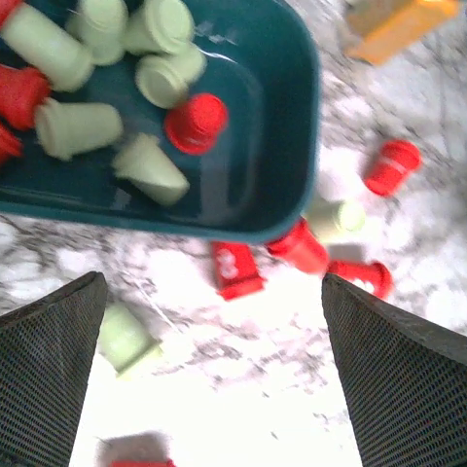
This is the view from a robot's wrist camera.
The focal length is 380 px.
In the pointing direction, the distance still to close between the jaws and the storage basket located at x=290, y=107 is 16 cm.
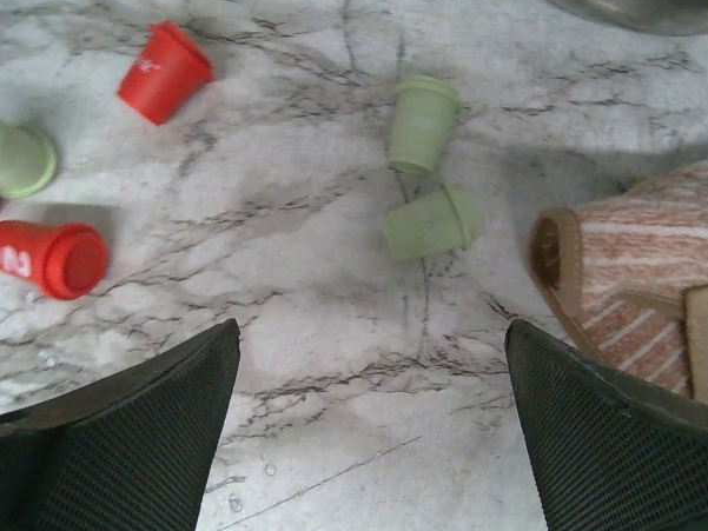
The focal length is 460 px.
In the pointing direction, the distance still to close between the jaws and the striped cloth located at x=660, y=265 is 5 cm.
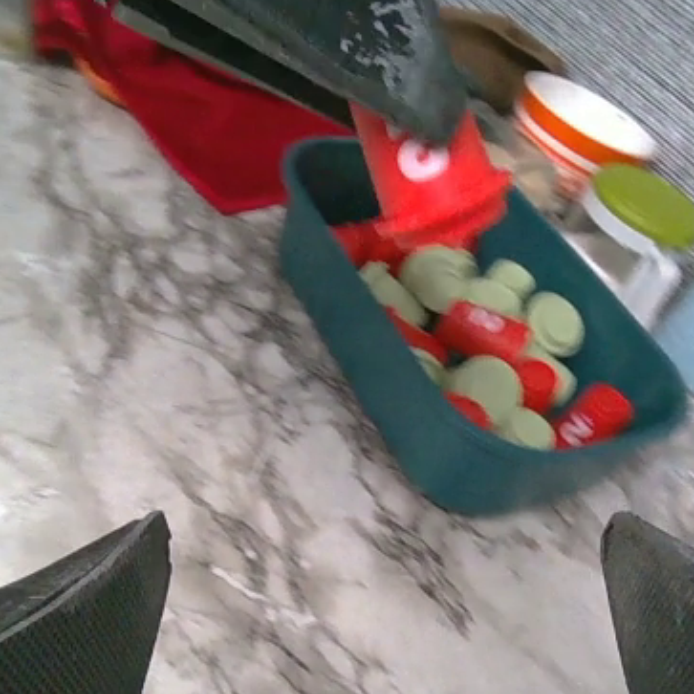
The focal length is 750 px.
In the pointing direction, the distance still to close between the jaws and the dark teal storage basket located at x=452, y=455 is 13 cm.
